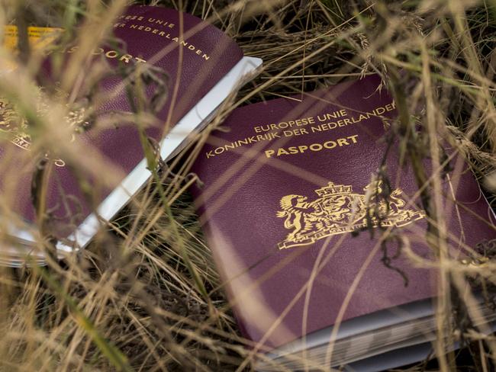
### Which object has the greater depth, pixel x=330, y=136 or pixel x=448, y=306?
pixel x=330, y=136

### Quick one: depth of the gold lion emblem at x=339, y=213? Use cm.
31.2 cm

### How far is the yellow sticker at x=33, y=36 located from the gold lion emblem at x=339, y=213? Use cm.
14.1 cm

